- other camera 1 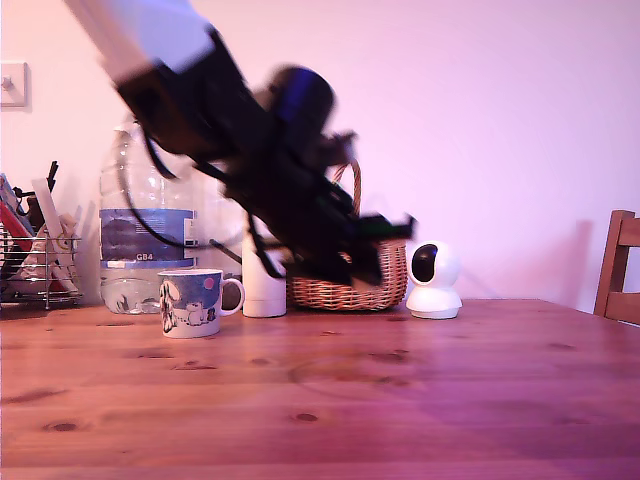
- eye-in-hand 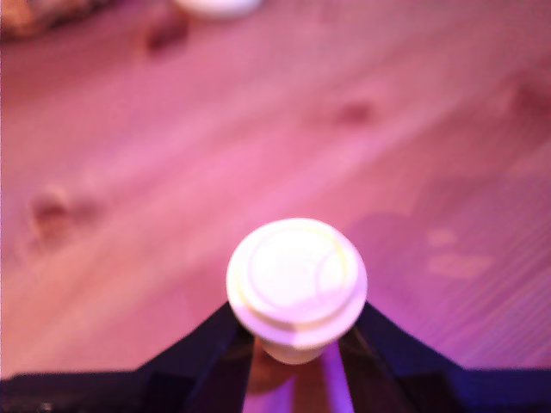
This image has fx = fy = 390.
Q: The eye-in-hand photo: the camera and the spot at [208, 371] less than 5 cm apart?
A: No
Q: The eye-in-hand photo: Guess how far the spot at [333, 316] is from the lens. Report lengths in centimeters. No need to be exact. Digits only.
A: 9
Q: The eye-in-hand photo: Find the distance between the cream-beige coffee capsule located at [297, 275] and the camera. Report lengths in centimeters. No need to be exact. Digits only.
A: 10
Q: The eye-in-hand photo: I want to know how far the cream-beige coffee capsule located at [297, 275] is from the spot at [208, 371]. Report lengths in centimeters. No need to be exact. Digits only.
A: 3
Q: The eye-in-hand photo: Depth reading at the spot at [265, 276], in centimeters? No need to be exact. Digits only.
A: 10
